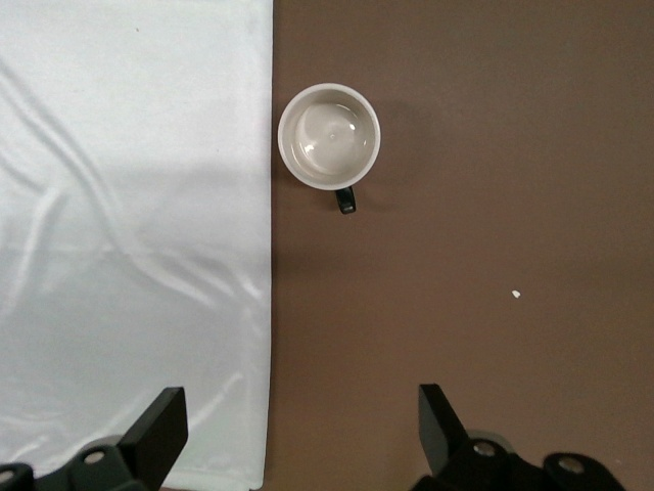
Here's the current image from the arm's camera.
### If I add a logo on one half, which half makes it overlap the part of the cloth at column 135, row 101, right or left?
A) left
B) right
A

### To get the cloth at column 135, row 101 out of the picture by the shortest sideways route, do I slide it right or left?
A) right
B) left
B

